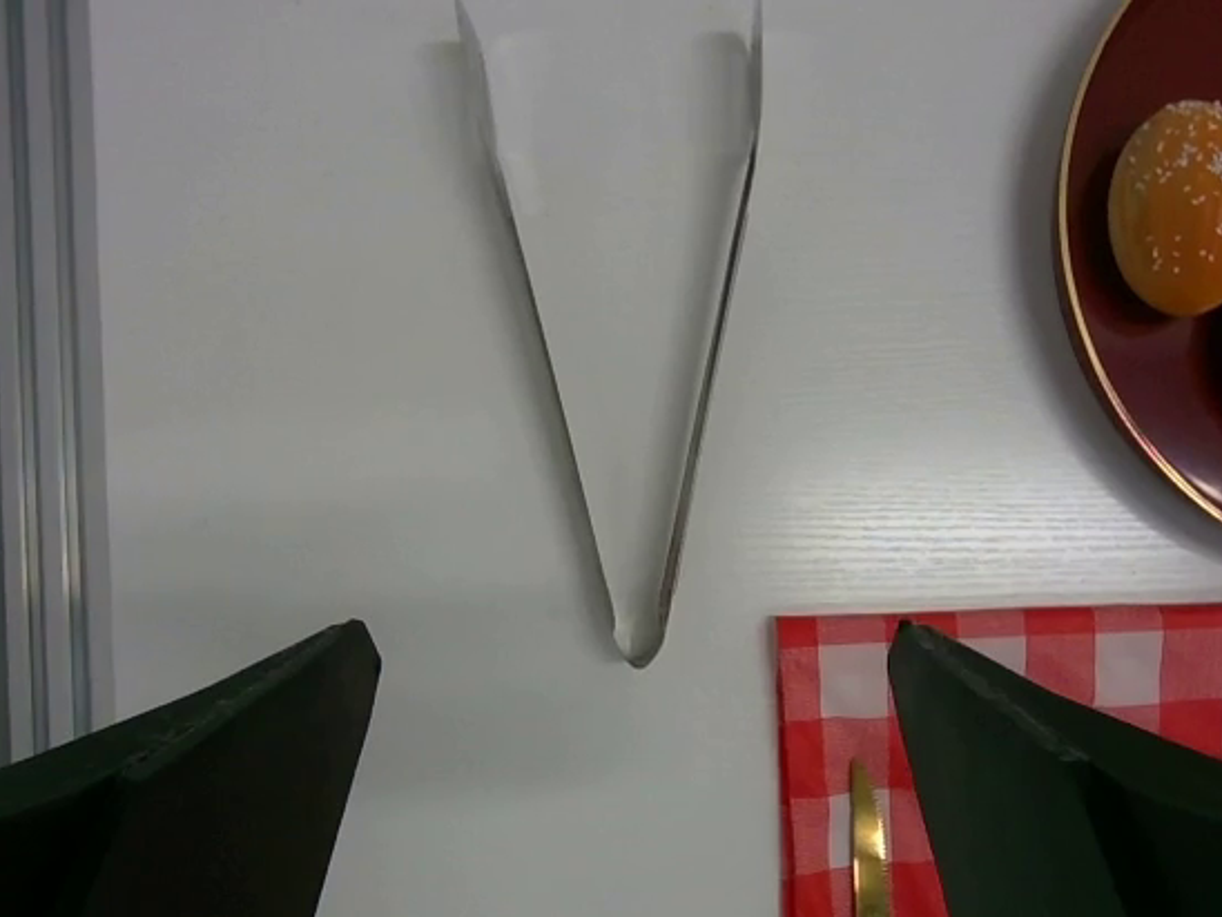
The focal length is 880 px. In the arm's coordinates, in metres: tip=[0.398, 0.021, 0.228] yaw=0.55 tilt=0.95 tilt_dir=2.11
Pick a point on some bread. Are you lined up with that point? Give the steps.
Bread: pixel (1189, 188)
Where the gripper would land if lowered straight down: (644, 620)
Error right in the image ≈ 0.207 m
Error up in the image ≈ 0.162 m
Image right, in the arm's axes = (cos(yaw), sin(yaw)) = (cos(0.55), sin(0.55)) = (0.853, 0.523)
Image up, in the arm's axes = (-sin(yaw), cos(yaw)) = (-0.523, 0.853)
Move = error right * image right + error up * image up = 0.207 * (0.853, 0.523) + 0.162 * (-0.523, 0.853) = (0.092, 0.246) m
New position = tip + move = (0.398, 0.021) + (0.092, 0.246) = (0.490, 0.267) m
Distance to move = sqrt(0.092^2 + 0.246^2) = 0.263 m
Lined up (within 0.02 m)? 0.263 >= 0.02, so no
